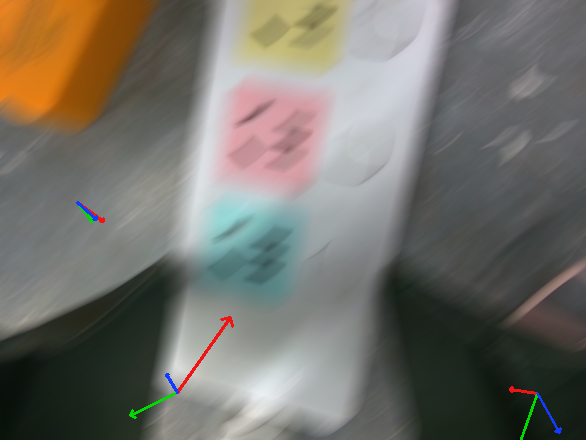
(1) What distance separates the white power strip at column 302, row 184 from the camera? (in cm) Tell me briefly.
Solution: Somewhere near 14.0 cm.
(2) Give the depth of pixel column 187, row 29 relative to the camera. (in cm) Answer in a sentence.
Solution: It's roughly 16.7 cm from the lens.
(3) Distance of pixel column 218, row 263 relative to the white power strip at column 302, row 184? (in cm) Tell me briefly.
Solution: Approximately 4.3 cm.
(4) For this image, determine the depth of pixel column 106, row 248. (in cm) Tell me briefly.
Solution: Depth: 18.2 cm.
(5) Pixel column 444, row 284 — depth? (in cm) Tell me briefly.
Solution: 17.3 cm.
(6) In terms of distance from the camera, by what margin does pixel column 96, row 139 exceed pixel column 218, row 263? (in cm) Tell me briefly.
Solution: By about 2.9 cm.
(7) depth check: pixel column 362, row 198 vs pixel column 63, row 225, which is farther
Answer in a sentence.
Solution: Pixel column 63, row 225 is deeper.
